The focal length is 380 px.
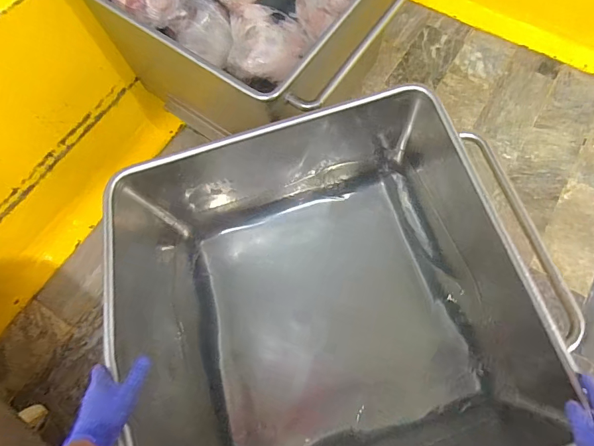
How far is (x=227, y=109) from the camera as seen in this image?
1385 mm

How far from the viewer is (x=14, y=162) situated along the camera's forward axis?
1.19m

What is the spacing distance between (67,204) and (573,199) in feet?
6.18

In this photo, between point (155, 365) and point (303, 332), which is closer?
point (155, 365)

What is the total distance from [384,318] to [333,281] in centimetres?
17.7

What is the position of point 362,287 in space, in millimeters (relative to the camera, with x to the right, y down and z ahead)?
(187, 176, 1051)

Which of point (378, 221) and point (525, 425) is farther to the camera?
point (378, 221)

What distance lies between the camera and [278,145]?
2.608 ft

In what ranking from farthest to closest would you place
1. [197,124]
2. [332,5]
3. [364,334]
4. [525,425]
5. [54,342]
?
[54,342]
[197,124]
[364,334]
[332,5]
[525,425]

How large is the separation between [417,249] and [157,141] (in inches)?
42.06

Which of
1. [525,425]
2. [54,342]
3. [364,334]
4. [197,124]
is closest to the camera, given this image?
[525,425]

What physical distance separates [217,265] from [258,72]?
529 millimetres

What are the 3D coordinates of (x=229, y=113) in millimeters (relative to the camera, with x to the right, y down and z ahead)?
(-248, -409, 1395)

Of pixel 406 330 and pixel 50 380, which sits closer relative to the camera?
pixel 406 330

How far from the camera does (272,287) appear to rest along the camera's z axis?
109.9 centimetres

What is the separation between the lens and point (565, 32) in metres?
1.47

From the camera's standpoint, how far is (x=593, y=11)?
1375 millimetres

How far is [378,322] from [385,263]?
156mm

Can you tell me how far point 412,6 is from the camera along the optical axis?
1.59 metres

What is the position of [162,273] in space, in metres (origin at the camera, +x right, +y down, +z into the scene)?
(-0.298, 0.111, 0.879)

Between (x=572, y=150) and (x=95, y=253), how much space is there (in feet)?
6.07

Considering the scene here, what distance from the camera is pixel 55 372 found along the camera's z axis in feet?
4.95

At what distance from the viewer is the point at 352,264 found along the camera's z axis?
1073 millimetres
